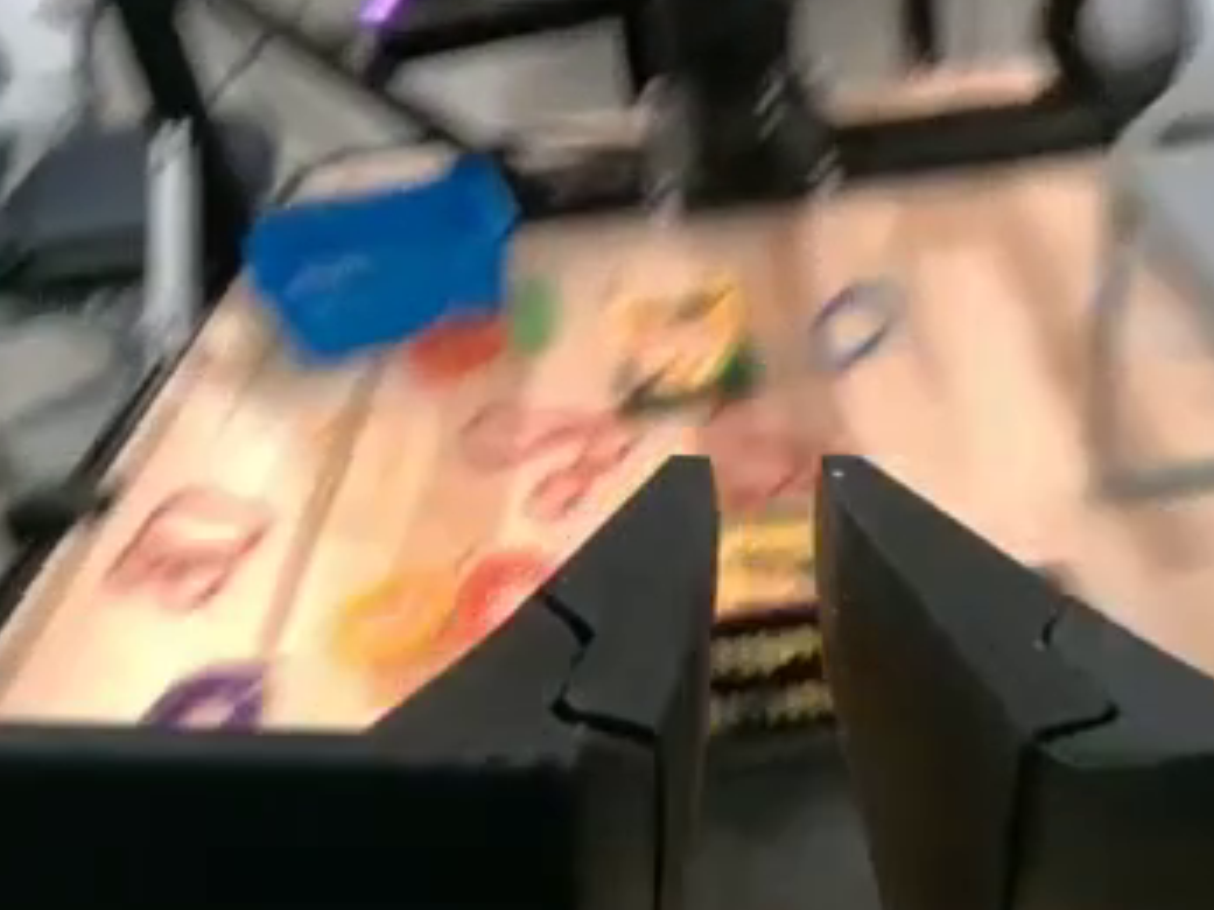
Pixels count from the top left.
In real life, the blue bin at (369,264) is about 15.7 cm long.
